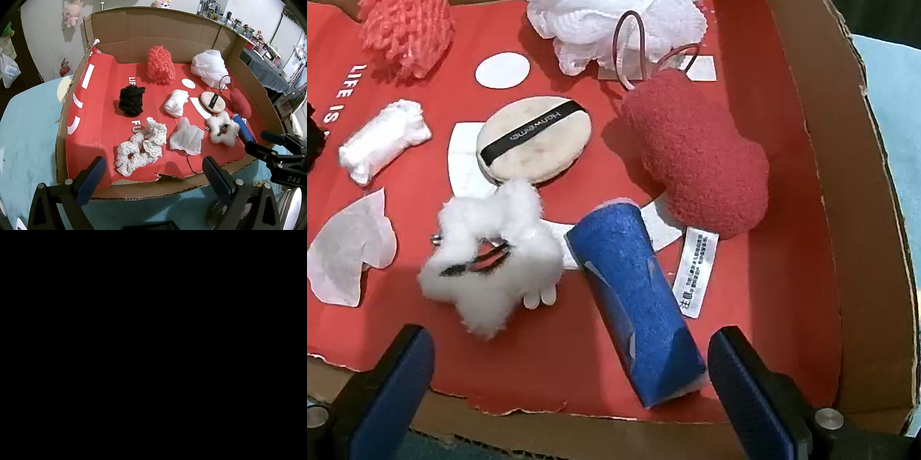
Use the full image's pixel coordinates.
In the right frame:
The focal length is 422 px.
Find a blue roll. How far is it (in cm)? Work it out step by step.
Location: (637, 303)
Edges: (602, 317), (670, 288)
Size in pixels = √((670 − 602)² + (317 − 288)²) = 74 px
Actual size ≈ 2.7 cm
Depth = focal length × actual size / size in pixels = 422 × 2.7 / 74 = 15.4 cm
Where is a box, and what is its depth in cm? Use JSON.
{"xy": [879, 208], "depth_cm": 9.3}
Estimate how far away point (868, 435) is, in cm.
6.2
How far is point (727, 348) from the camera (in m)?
0.097
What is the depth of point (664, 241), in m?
0.168
